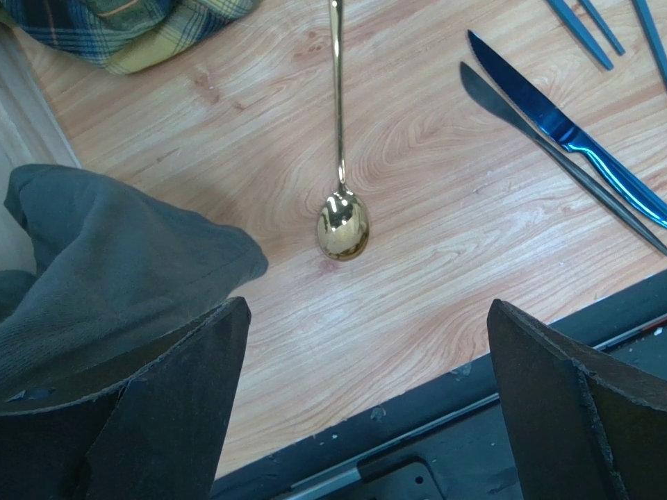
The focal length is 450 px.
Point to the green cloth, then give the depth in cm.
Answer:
(76, 271), 16.3 cm

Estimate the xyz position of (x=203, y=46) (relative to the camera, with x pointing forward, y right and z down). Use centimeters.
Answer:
(36.0, -10.0, -15.8)

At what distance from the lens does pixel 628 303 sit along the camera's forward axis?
13.03 inches

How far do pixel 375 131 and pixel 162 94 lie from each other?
0.561 feet

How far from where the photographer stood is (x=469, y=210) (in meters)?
0.338

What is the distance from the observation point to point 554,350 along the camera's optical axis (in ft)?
0.309

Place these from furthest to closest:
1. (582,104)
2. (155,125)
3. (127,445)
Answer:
(155,125)
(582,104)
(127,445)

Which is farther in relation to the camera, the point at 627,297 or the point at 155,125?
the point at 155,125

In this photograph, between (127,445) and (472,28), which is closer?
(127,445)

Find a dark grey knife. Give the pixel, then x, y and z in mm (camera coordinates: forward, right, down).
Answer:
[558, 153], at (324, 168, -72)

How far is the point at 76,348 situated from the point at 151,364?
5.2 centimetres

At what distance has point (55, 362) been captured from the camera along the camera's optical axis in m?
0.124

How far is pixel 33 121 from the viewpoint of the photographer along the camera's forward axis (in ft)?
1.158

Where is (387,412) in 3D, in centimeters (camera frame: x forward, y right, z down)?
(37.0, 4.5, 13.5)

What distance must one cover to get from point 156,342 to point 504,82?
0.313m

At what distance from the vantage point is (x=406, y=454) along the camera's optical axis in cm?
35.4

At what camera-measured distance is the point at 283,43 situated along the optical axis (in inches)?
13.85

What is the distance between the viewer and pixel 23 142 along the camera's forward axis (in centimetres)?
32.9

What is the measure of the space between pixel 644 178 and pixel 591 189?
0.137ft
